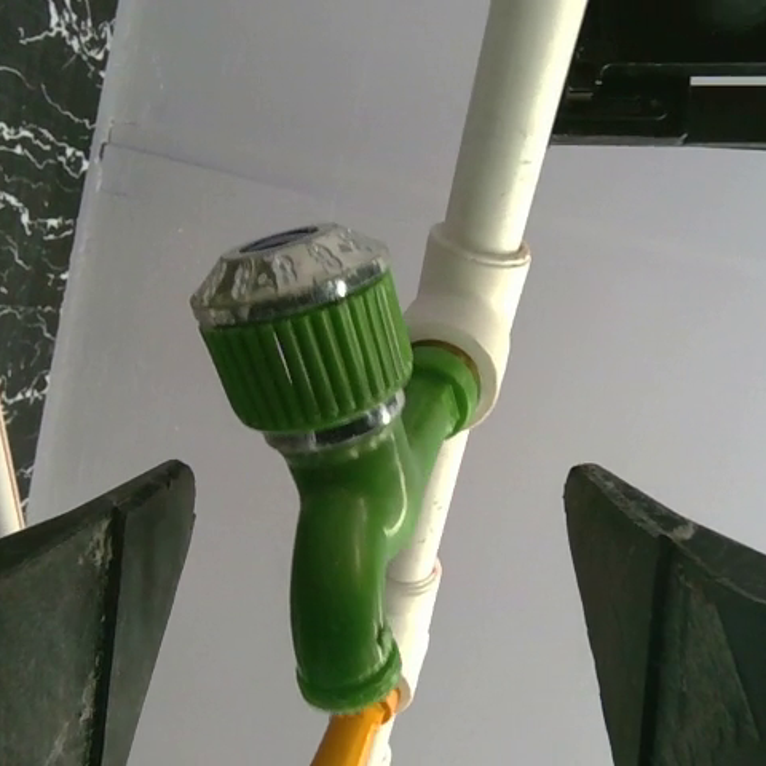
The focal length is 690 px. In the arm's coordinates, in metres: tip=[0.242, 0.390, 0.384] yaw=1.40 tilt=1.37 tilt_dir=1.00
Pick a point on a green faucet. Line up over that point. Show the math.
Green faucet: at (351, 463)
Where the gripper would land: (376, 471)
Offset right in the picture ≈ -0.003 m
Offset up in the picture ≈ 0.018 m
Picture right, in the arm's axes = (cos(yaw), sin(yaw)) = (cos(1.40), sin(1.40)) = (0.170, 0.985)
Picture up, in the arm's axes = (-sin(yaw), cos(yaw)) = (-0.985, 0.170)
Move = offset right × picture right + offset up × picture up = -0.003 × (0.170, 0.985) + 0.018 × (-0.985, 0.170) = (-0.018, 0.000) m
Goal = tip + move = (0.242, 0.390) + (-0.018, 0.000) = (0.224, 0.390) m
Distance to move = √((-0.018)² + 0.000²) = 0.018 m
Already lined up (within 0.02 m)? 0.018 < 0.02, so yes
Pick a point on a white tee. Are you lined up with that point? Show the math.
White tee: at (471, 311)
Where the gripper would land: (376, 471)
Offset right in the picture ≈ 0.060 m
Offset up in the picture ≈ -0.042 m (measured parallel to the ground, though from here the point appears above the landing spot)
Picture right, in the arm's axes = (cos(yaw), sin(yaw)) = (cos(1.40), sin(1.40)) = (0.170, 0.985)
Picture up, in the arm's axes = (-sin(yaw), cos(yaw)) = (-0.985, 0.170)
Move = offset right × picture right + offset up × picture up = 0.060 × (0.170, 0.985) + (-0.042) × (-0.985, 0.170) = (0.052, 0.052) m
Goal = tip + move = (0.242, 0.390) + (0.052, 0.052) = (0.294, 0.442) m
Distance to move = √(0.052² + 0.052²) = 0.074 m
Lined up (within 0.02 m)? 0.074 ≥ 0.02, so no
